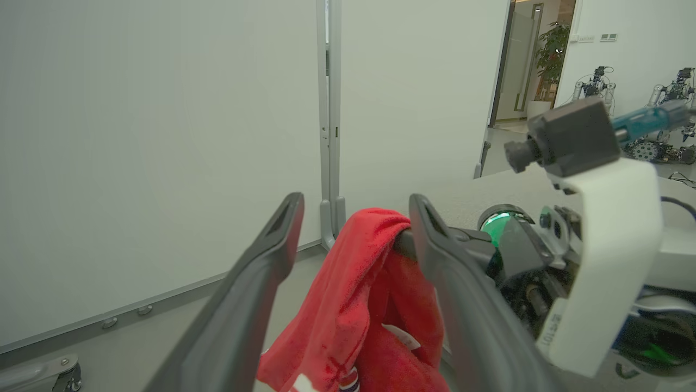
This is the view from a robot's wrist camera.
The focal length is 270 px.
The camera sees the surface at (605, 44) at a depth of 3001 mm.
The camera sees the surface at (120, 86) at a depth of 554 mm.
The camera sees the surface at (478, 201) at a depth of 671 mm.
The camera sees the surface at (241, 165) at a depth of 764 mm.
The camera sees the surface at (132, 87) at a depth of 568 mm.
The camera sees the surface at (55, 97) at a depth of 496 mm.
